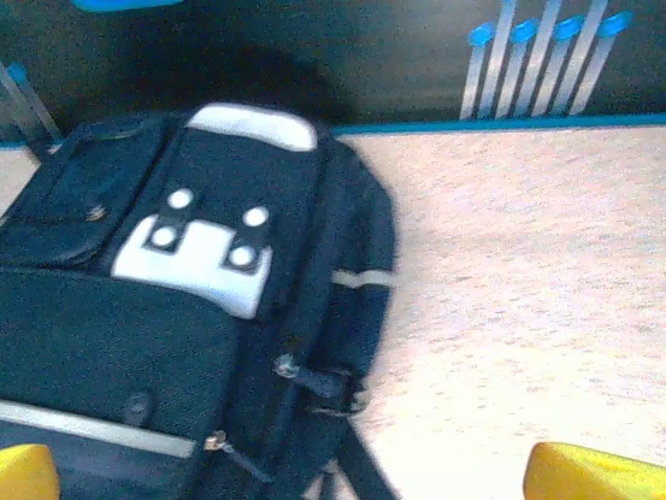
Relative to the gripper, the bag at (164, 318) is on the left.
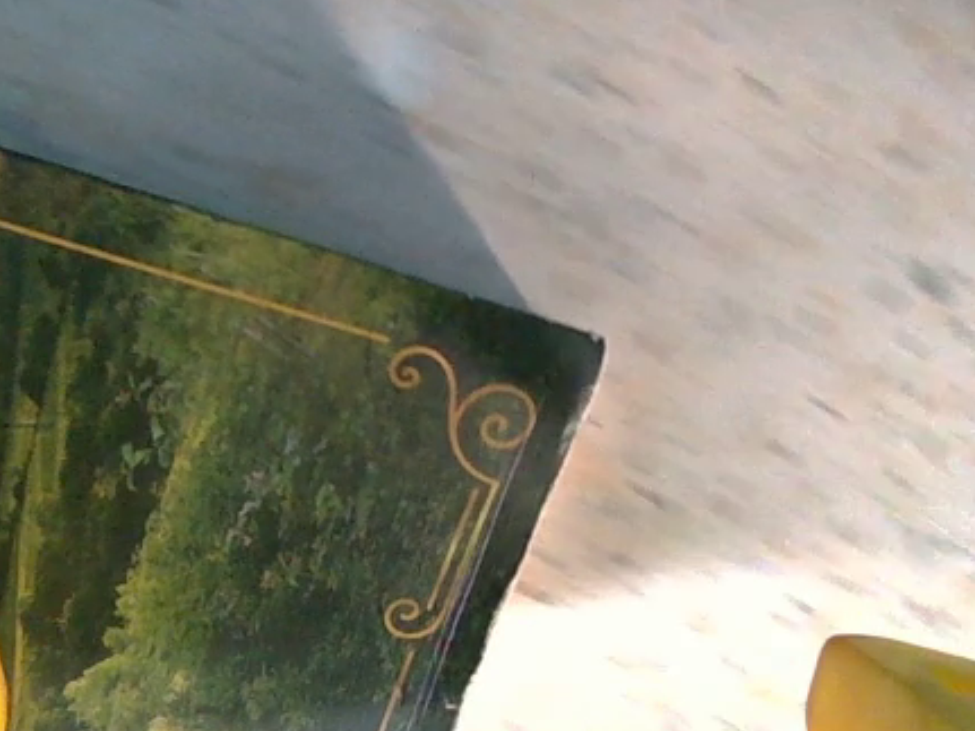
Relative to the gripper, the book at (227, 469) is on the left.
